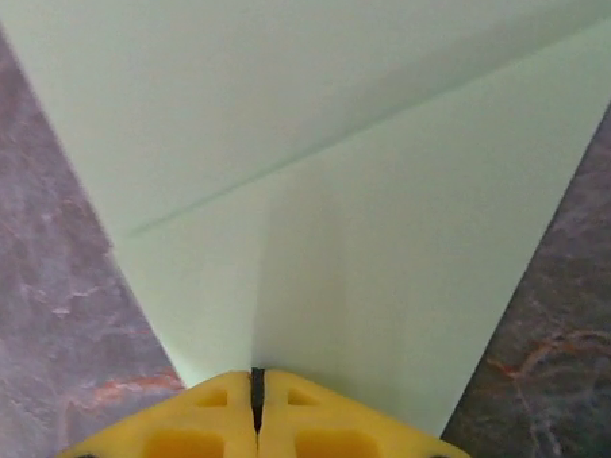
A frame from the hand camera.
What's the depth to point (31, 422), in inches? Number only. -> 8.1
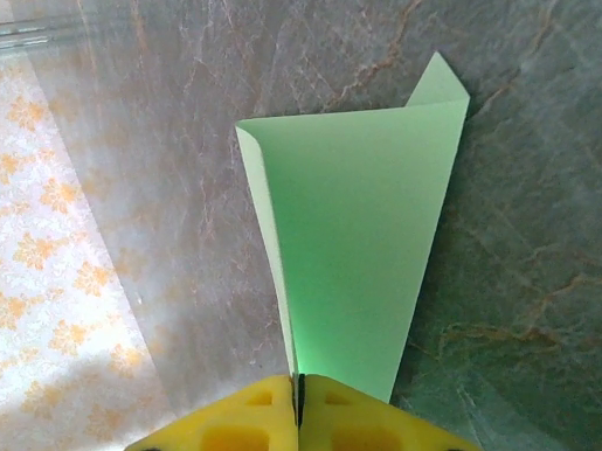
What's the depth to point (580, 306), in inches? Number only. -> 2.6
